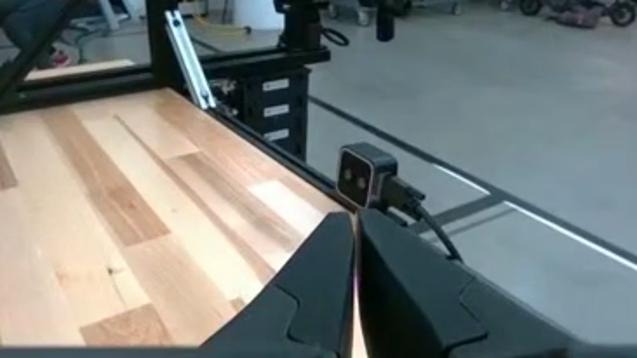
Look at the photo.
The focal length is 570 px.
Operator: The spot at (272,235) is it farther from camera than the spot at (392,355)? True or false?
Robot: true
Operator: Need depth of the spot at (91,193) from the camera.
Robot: approx. 47.6 centimeters
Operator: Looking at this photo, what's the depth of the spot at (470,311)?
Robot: approx. 6.8 centimeters
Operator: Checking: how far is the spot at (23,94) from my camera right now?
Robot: approx. 64.7 centimeters
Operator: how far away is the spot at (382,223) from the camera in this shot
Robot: approx. 9.9 centimeters
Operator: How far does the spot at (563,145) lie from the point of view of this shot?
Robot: approx. 252.8 centimeters
